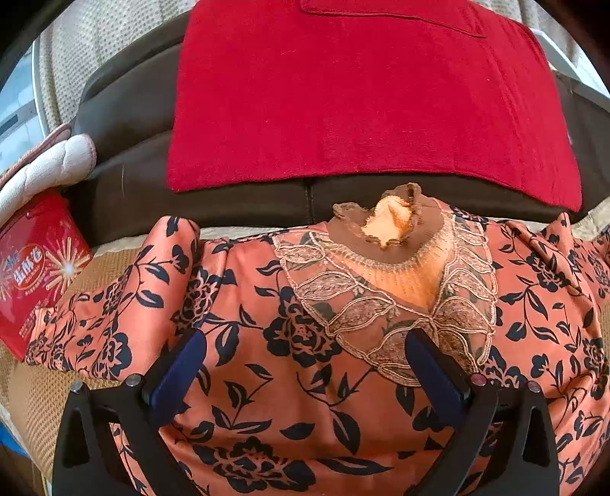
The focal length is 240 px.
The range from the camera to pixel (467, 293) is 163 mm.
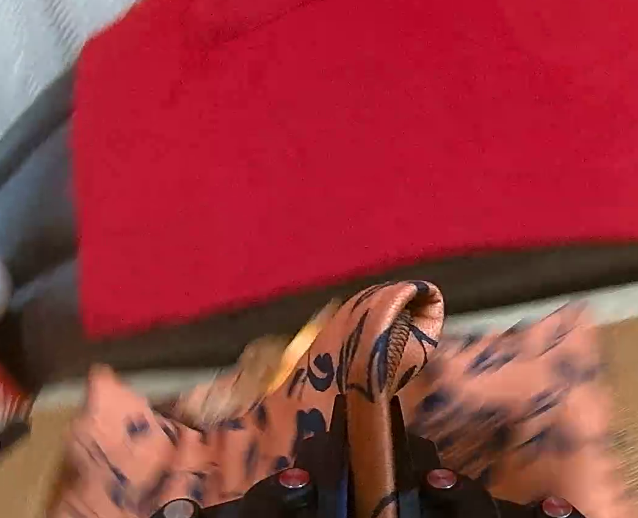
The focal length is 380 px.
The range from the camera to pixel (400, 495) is 74 mm.
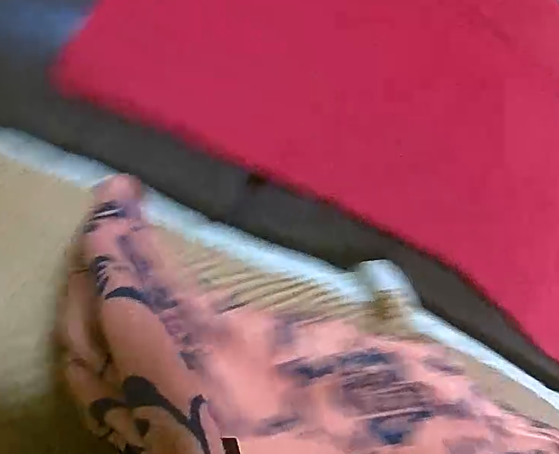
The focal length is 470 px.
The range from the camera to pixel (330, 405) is 250 mm.
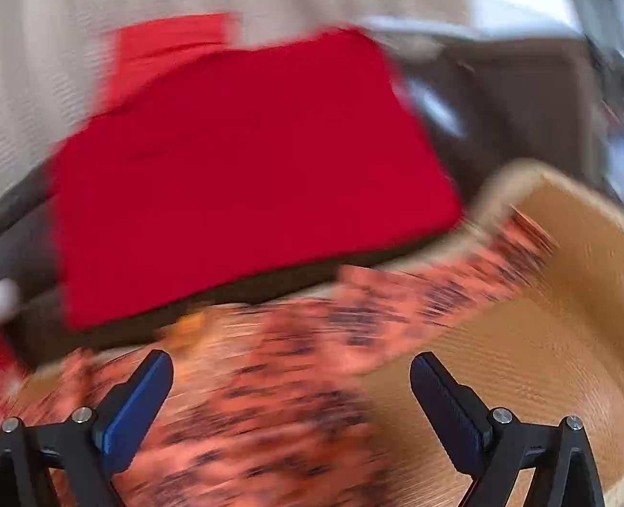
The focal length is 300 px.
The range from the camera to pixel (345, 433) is 250 mm.
